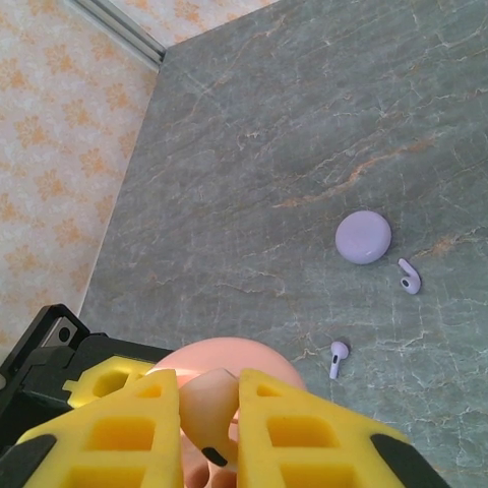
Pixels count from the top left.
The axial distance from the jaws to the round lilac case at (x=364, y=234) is 0.252 metres.
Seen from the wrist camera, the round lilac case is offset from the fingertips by 0.136 metres to the right.
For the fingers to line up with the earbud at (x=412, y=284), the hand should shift 0.162 metres to the right.
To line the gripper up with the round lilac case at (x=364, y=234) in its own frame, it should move 0.136 metres to the right and 0.077 metres down.
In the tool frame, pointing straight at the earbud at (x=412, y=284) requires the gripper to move down.
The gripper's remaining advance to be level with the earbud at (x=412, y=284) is 0.204 metres.
